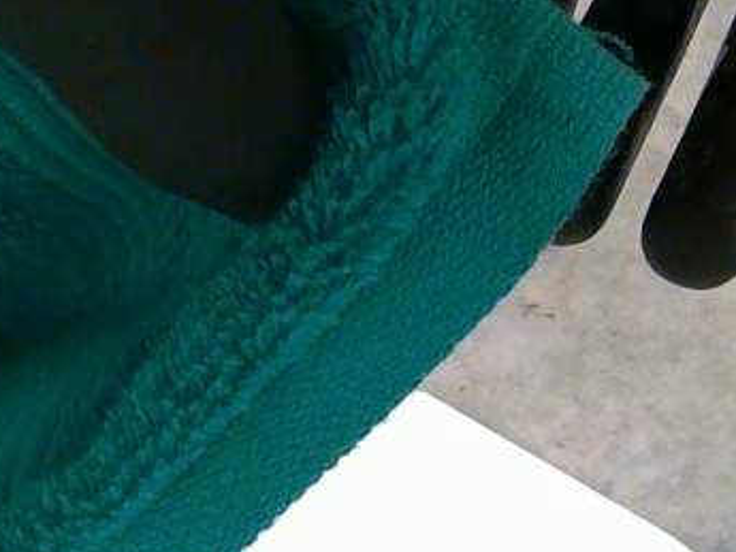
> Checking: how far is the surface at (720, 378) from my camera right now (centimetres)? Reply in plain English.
In camera coordinates, the surface at (720, 378) has a depth of 67.4 cm.
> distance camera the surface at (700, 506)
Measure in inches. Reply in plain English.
The depth of the surface at (700, 506) is 27.2 in.
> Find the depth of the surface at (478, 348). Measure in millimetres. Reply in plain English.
The surface at (478, 348) lies at roughly 708 mm from the camera.
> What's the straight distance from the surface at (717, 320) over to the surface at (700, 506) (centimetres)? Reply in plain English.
The segment joining the surface at (717, 320) and the surface at (700, 506) has a length of 16.0 cm.
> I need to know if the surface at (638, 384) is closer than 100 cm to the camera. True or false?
true
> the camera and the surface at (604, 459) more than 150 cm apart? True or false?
false
